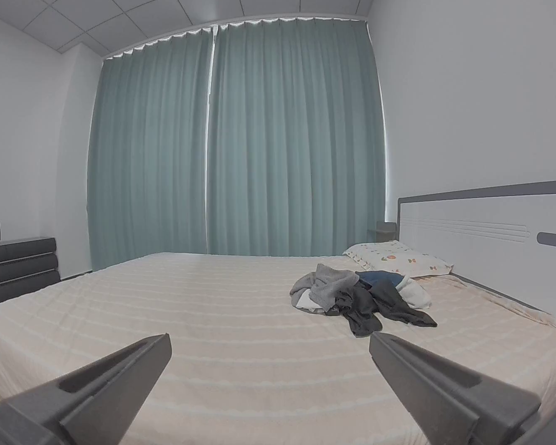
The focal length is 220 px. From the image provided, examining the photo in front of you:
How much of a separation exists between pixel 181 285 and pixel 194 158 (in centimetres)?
145.1

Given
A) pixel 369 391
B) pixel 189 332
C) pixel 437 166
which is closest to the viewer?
pixel 369 391

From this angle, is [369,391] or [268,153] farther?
[268,153]

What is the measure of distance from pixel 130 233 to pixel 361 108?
106.78 inches

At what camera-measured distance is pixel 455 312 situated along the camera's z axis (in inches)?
23.17

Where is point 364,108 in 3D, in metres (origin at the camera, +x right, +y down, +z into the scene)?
(0.840, -1.109, 1.891)

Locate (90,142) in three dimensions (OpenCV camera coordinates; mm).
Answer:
(-2303, -1020, 2048)

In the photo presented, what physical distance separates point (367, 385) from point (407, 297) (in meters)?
0.445

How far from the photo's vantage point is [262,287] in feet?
3.073

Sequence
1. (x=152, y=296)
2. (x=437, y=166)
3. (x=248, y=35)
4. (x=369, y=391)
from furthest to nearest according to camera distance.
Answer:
(x=248, y=35)
(x=437, y=166)
(x=152, y=296)
(x=369, y=391)

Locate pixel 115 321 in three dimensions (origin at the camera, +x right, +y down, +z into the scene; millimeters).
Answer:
(-512, 308, 536)

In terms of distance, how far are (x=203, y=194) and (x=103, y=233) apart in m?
1.380

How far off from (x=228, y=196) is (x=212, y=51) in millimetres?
1631

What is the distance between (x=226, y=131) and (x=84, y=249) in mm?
2189

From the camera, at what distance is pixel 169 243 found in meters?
2.043

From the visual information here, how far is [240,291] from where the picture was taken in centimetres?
88.8

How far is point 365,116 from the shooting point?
1.898 metres

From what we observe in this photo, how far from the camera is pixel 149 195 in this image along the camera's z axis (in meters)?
2.031

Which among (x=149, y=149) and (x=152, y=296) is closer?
(x=152, y=296)

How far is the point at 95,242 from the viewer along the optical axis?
2097mm

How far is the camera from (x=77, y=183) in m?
1.921

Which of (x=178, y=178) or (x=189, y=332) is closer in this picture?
(x=189, y=332)

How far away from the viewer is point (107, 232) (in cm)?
208.0
